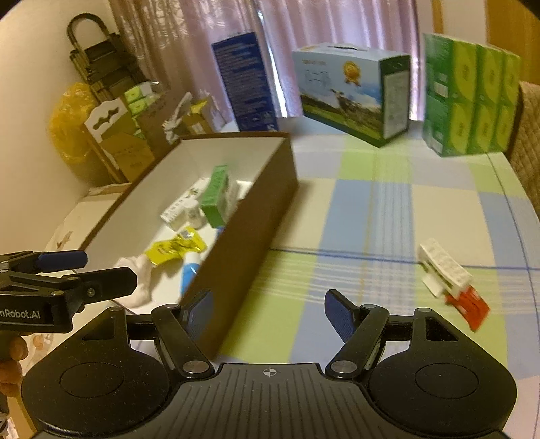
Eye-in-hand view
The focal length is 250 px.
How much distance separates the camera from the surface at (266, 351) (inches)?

11.3

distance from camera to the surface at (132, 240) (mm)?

420

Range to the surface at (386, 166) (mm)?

458

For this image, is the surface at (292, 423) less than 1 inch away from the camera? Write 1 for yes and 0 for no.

0

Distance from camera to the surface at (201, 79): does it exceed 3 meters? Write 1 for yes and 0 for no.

0

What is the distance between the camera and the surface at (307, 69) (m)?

0.527

